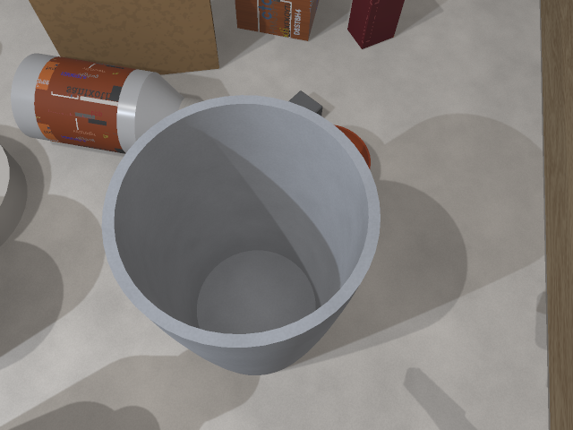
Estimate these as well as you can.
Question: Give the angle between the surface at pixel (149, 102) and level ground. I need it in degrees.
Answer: about 36°

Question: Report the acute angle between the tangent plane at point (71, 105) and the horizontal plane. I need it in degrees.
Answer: about 37°

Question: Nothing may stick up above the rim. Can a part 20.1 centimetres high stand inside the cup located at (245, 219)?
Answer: no

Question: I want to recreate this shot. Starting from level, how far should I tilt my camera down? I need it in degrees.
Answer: about 65°

